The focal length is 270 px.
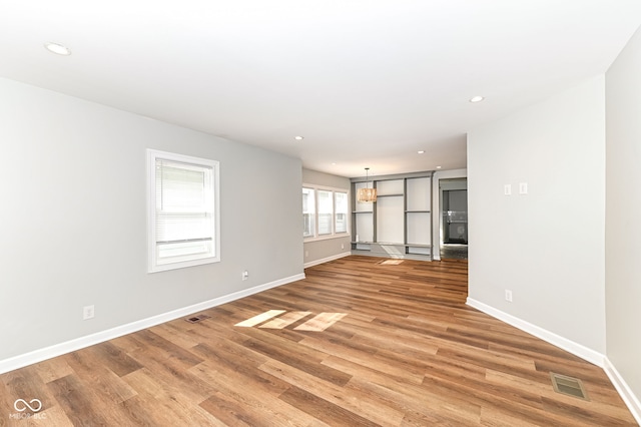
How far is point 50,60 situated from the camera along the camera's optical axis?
209 centimetres

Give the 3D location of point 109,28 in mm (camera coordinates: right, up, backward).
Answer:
(-1342, 1176, -1710)

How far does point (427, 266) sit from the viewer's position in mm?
6914

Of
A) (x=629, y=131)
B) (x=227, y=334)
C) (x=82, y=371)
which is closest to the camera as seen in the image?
(x=629, y=131)

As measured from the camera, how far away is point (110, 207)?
9.87ft

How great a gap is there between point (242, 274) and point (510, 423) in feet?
12.3

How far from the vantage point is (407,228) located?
816 cm

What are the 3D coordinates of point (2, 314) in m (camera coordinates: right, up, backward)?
(-2.78, -0.88, -2.35)

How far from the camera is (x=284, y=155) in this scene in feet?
17.7

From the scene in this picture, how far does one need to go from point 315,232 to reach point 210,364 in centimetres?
499

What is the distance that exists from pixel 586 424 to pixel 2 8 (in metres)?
4.31

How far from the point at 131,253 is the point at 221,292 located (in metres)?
1.43

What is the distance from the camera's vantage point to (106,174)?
9.78 feet

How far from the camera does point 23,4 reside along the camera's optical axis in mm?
1517

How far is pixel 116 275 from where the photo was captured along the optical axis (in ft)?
10.00

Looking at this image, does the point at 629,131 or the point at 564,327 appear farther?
the point at 564,327

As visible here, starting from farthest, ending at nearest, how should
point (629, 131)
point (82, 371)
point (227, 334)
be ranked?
point (227, 334) → point (82, 371) → point (629, 131)

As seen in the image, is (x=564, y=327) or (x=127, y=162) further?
(x=127, y=162)

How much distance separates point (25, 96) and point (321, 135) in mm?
3179

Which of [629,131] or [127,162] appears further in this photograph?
[127,162]

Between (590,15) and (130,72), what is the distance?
3.29 metres

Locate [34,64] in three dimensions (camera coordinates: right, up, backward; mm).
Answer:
(-2282, 1187, -2145)

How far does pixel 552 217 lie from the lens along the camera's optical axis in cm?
276
